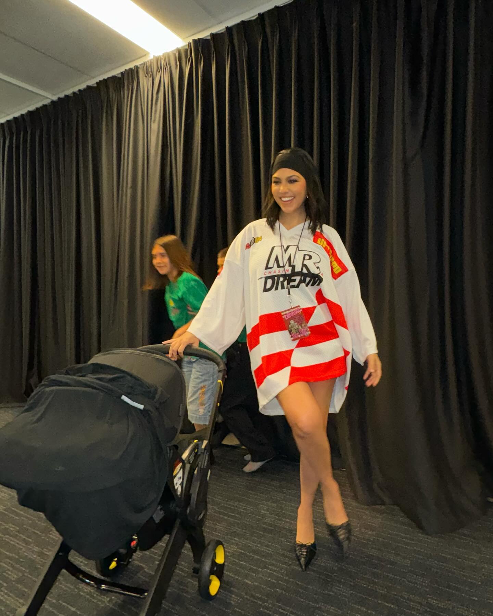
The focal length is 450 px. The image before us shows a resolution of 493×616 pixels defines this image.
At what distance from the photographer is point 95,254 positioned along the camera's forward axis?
3738mm

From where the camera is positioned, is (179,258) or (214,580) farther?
(179,258)

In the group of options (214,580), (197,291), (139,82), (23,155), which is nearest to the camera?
(214,580)

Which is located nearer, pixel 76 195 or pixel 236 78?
pixel 236 78

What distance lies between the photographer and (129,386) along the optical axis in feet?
3.89

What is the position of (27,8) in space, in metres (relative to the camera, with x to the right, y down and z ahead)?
(-1.32, -1.80, 2.71)

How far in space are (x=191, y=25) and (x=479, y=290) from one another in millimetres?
2391

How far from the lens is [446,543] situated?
1.80 metres

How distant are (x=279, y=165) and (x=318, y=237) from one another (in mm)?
316

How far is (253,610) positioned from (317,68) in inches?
100

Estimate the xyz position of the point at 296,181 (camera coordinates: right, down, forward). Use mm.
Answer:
(191, -480, 1717)

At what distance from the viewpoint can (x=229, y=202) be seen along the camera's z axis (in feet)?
9.31

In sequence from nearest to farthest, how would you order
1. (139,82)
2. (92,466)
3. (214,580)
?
(92,466), (214,580), (139,82)

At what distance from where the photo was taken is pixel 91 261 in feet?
12.5

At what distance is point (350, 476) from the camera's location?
2270 millimetres

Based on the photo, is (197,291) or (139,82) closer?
(197,291)

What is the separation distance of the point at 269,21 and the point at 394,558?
2.82m

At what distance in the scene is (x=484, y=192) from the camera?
2148 millimetres

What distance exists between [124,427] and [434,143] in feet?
6.58

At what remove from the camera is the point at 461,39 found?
85.1 inches

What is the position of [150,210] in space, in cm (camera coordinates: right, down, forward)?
(-69, -70, 323)

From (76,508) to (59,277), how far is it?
3436mm

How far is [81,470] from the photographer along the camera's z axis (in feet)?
3.37
